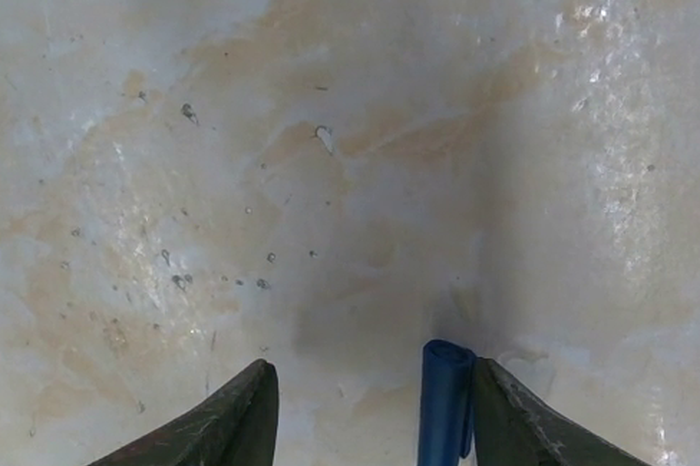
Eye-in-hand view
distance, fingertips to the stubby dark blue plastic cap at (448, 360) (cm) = 1.8
